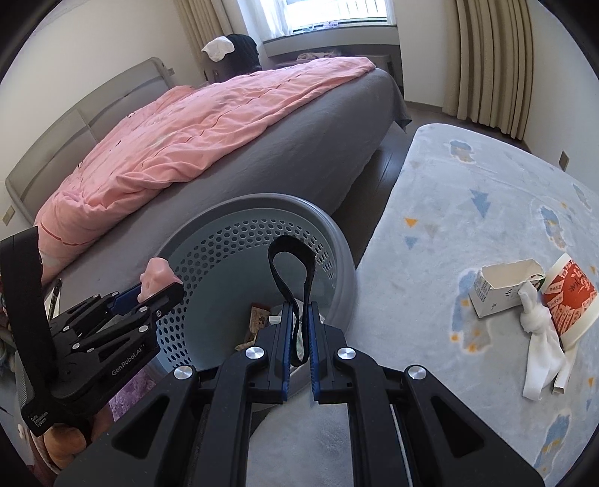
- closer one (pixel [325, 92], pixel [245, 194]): Pixel [245, 194]
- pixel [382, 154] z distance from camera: 114.1 centimetres
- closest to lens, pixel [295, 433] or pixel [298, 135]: Pixel [295, 433]
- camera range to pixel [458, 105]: 114.0 centimetres
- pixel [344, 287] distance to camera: 18.7 centimetres
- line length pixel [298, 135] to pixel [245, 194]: 18.7 centimetres
